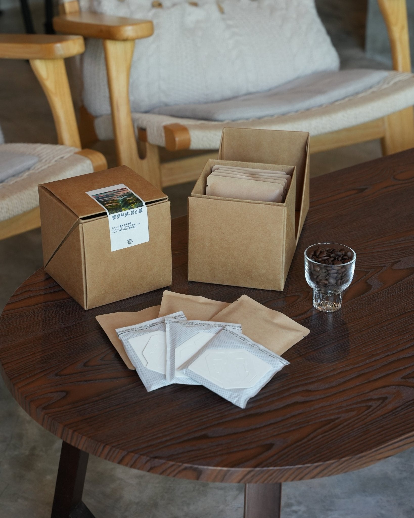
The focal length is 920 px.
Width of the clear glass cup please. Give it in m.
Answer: 0.06
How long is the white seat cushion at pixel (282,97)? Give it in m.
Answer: 0.52
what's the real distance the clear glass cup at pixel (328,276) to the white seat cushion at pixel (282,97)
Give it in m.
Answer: 1.02
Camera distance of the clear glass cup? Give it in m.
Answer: 1.08
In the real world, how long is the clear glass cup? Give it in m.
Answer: 0.08
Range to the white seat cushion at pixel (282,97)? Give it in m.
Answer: 2.03
